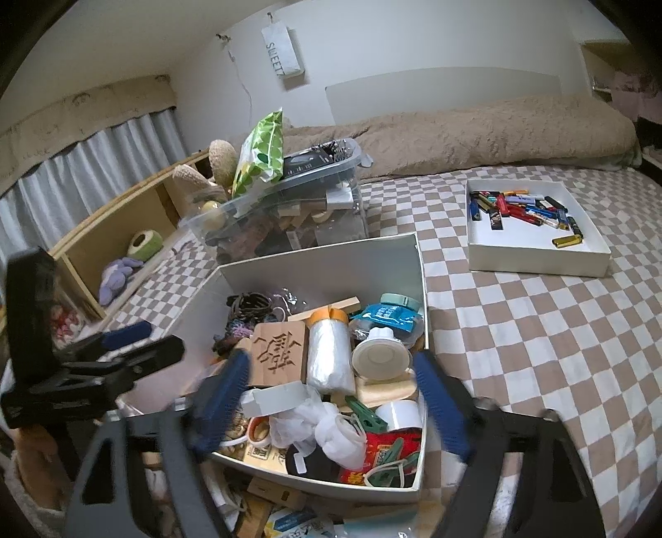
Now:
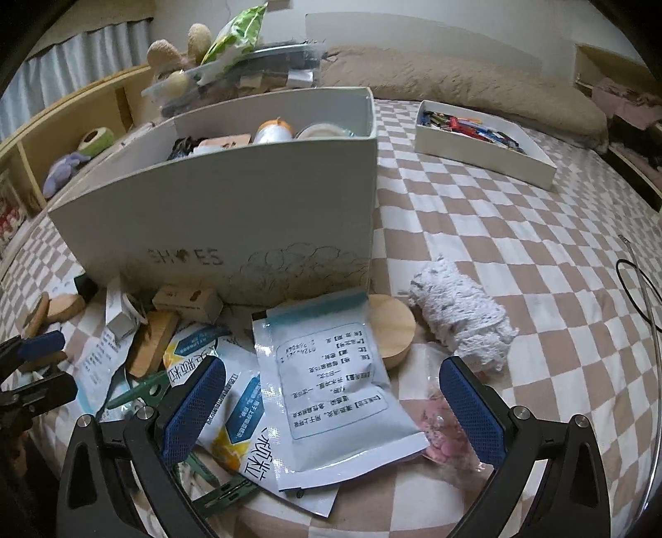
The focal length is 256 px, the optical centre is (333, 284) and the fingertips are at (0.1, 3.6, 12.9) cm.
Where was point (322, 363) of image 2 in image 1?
out of view
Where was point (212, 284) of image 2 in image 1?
[297, 488]
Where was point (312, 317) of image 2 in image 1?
[379, 526]
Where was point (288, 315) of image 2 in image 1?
[360, 524]
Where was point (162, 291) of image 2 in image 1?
[254, 483]
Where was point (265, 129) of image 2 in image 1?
[318, 327]
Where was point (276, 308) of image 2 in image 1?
[350, 518]
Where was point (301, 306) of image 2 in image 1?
[370, 517]
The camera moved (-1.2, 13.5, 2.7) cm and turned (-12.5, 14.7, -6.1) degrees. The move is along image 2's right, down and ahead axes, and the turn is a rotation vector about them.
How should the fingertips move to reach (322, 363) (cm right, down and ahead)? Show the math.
Same point in image 1: out of view, so can't triangulate
Estimated depth ≈ 11.4 cm
Right of the camera ≈ -0.5 cm
Down from the camera ≈ 3.7 cm
Offset = (right, down, depth) - fingertips = (-0.5, 3.7, 11.4) - (0.1, 3.6, 12.9) = (-0.6, 0.1, -1.5) cm
Between the fingers? yes
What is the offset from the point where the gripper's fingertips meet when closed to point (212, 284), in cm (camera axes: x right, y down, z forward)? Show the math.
Same point in image 1: (297, 488)
Lens distortion: too large to triangulate
Estimated depth ≈ 16.1 cm
Right of the camera ≈ -8.3 cm
Down from the camera ≈ 0.0 cm
Offset = (right, down, depth) - fingertips = (-8.3, 0.0, 16.1) - (0.1, 3.6, 12.9) = (-8.4, -3.6, 3.2) cm
Between the fingers? no
